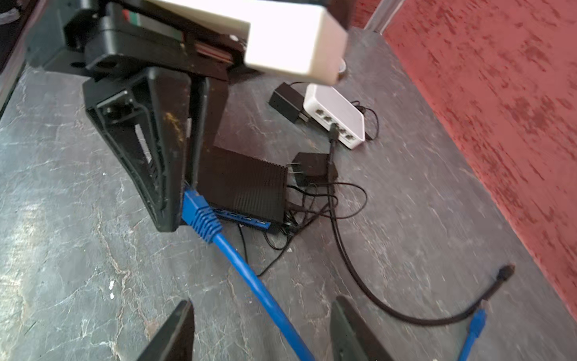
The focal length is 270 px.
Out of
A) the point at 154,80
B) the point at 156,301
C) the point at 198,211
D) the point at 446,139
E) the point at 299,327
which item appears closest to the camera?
the point at 154,80

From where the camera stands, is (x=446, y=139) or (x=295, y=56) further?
(x=446, y=139)

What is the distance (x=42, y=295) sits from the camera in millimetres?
187

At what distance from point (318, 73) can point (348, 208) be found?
289mm

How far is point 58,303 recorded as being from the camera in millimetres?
189

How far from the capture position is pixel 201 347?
0.717ft

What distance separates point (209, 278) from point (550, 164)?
1.815 ft

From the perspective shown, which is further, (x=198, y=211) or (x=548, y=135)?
(x=548, y=135)

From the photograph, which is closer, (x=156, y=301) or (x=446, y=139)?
(x=156, y=301)

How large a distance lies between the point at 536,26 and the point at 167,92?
2.094ft

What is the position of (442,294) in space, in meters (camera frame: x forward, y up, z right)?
(0.357, -0.128, 0.183)

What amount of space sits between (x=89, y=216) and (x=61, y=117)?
0.382 feet

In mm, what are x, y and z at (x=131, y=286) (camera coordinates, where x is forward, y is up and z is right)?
(215, -83, -133)

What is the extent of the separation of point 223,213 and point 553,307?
1.589ft

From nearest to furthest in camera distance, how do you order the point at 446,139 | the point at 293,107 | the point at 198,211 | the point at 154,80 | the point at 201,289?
the point at 154,80 < the point at 198,211 < the point at 201,289 < the point at 293,107 < the point at 446,139

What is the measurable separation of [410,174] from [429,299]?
0.612 ft

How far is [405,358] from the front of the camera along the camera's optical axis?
0.29 m

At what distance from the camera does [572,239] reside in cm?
46.0

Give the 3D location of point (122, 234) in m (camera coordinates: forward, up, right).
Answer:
(0.230, -0.046, -0.152)

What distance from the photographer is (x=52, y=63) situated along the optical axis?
0.347 feet

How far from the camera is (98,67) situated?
102mm

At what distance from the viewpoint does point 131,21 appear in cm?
10.1

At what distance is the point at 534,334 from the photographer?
388 millimetres
